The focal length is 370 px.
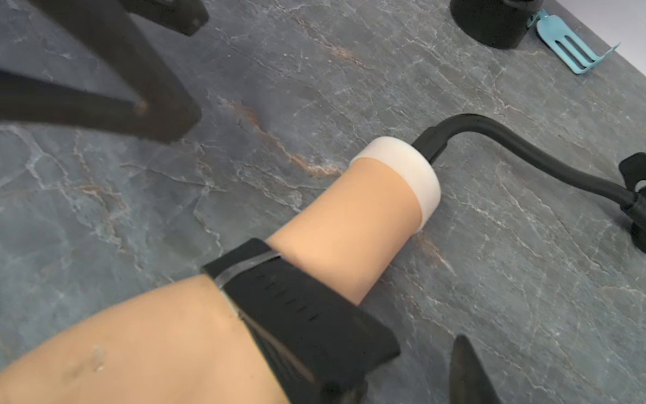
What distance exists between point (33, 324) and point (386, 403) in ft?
0.494

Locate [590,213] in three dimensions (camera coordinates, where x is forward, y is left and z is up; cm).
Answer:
(25.1, -20.8, -1.0)

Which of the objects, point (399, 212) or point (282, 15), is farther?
point (282, 15)

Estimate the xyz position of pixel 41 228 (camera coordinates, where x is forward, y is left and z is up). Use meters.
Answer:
(0.203, 0.125, -0.009)

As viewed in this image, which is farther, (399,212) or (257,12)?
(257,12)

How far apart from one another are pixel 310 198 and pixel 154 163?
3.38 inches

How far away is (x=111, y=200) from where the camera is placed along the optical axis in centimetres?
21.3

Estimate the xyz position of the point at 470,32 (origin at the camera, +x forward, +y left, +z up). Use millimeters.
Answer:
(339, -152, 163)

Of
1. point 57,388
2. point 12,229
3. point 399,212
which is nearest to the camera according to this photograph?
point 57,388

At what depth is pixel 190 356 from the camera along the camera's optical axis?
139 millimetres

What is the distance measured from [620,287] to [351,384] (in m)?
0.246

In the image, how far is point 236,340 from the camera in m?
0.142

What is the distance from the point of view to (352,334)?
0.417ft

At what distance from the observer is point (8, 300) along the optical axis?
18.8 cm

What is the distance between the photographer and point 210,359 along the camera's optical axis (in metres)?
0.140

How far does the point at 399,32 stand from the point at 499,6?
102mm

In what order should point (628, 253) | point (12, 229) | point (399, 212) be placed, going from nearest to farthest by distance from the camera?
point (399, 212) → point (12, 229) → point (628, 253)

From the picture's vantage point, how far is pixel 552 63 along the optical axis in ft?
1.132

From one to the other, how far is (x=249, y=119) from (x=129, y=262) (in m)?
0.100

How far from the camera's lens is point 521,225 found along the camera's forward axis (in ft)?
0.781

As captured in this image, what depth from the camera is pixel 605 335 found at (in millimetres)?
207

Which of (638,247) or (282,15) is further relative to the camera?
(282,15)

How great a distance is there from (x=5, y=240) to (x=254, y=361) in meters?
0.134
